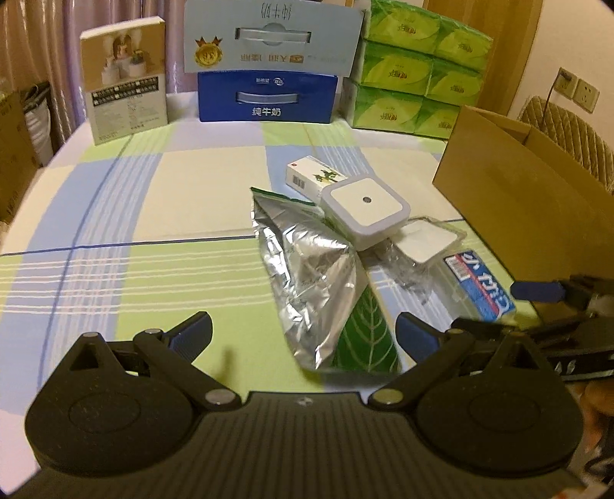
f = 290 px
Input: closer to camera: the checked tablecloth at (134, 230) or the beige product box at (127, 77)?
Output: checked tablecloth
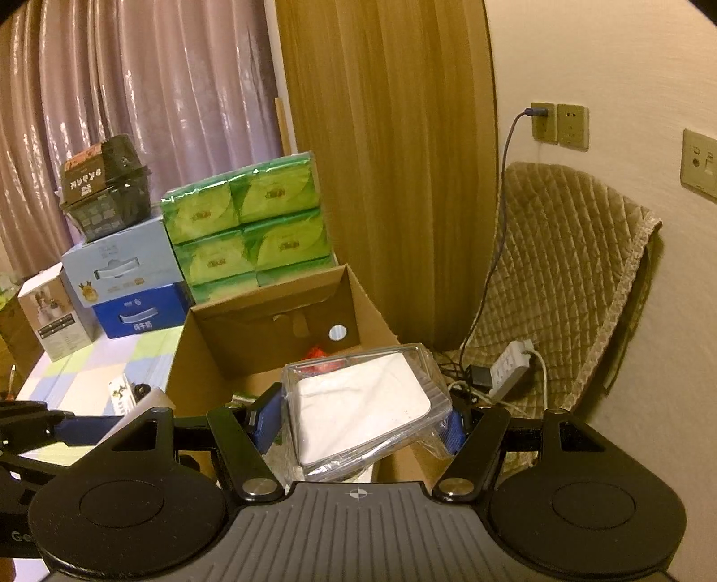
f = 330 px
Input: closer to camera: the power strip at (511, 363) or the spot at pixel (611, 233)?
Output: spot at pixel (611, 233)
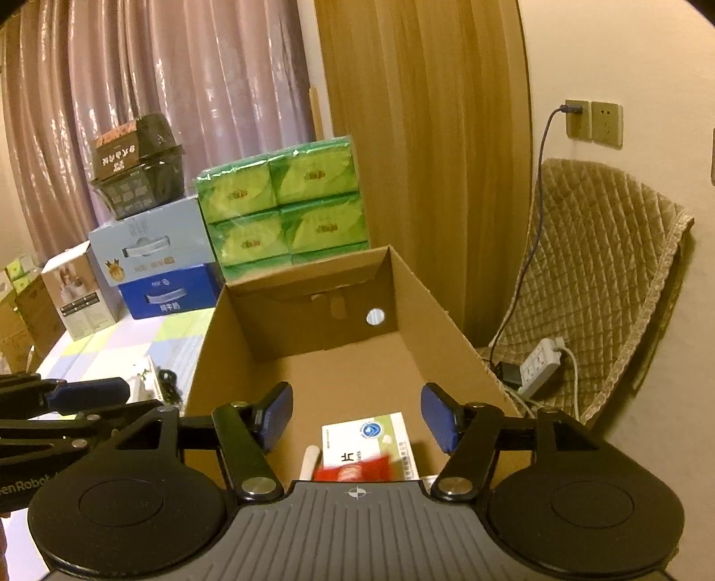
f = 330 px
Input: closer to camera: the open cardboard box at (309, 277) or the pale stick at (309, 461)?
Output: pale stick
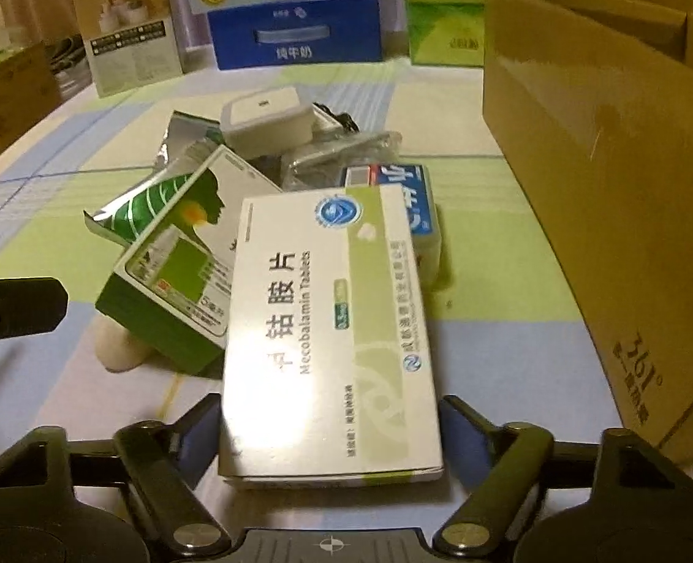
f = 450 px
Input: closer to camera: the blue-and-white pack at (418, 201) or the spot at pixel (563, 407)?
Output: spot at pixel (563, 407)
